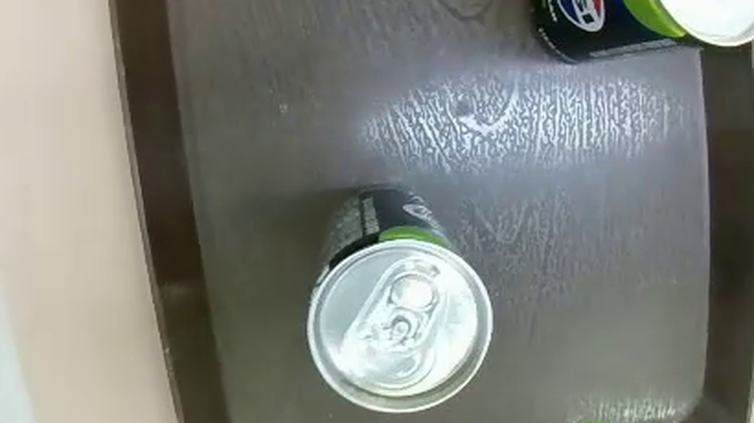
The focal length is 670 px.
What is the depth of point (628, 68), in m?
0.282
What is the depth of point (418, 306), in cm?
18.3
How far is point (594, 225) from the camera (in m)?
0.299
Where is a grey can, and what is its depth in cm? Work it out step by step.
Location: (399, 313)
Edge pixels: (318, 279), (491, 330)
Span in the image = √((491 − 318)² + (330 − 279)²) = 180 px
Physical span ≈ 5.1 cm
Distance = focal length × physical span / span in the image = 670 × 5.1 / 180 = 19.0 cm
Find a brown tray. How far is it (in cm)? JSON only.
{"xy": [372, 56], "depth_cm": 28.4}
